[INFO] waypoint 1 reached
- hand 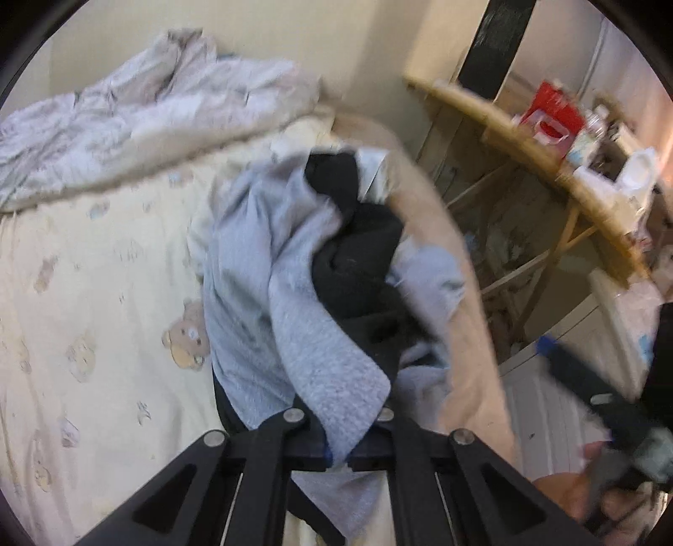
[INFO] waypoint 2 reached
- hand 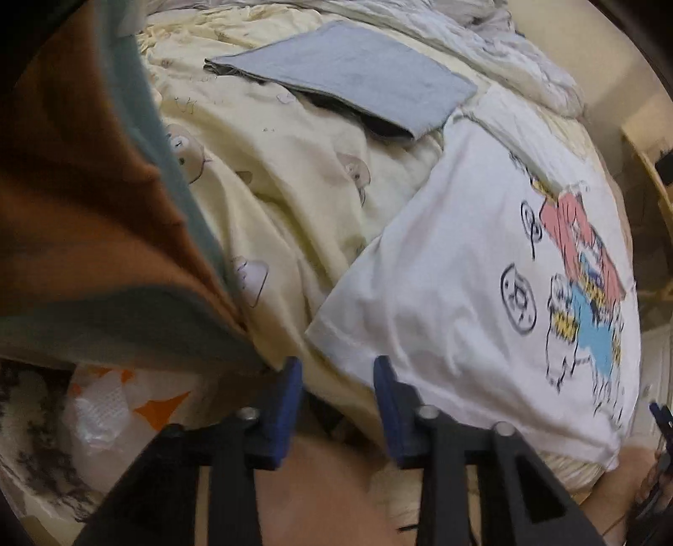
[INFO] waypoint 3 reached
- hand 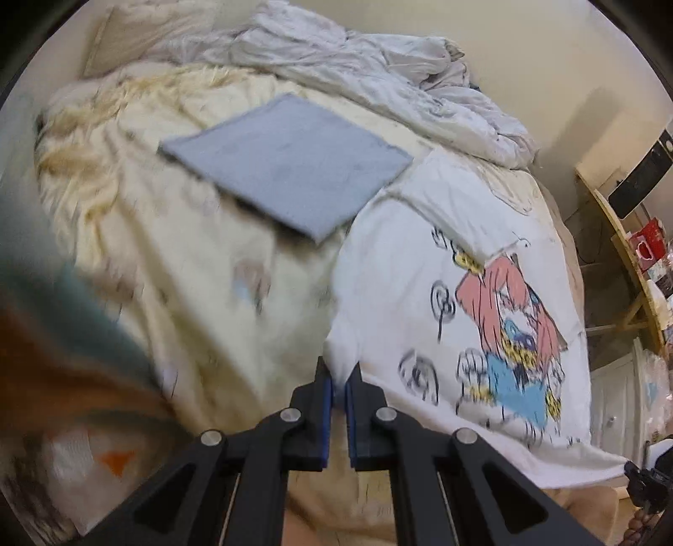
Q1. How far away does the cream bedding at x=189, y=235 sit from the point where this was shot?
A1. 22.7cm

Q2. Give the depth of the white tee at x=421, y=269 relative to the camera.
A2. 30.0cm

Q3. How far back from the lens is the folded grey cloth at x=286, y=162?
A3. 32.7cm

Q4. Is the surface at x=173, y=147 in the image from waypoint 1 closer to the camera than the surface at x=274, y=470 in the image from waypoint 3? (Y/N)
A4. N

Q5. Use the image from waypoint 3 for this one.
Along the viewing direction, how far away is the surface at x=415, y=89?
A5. 61.5cm

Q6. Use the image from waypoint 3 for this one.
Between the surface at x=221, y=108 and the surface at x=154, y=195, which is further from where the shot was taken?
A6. The surface at x=221, y=108

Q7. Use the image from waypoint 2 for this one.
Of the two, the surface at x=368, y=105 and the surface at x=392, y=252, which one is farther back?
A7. The surface at x=368, y=105

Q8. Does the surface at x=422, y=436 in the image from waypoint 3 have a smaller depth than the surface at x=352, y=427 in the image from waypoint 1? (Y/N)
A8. Y

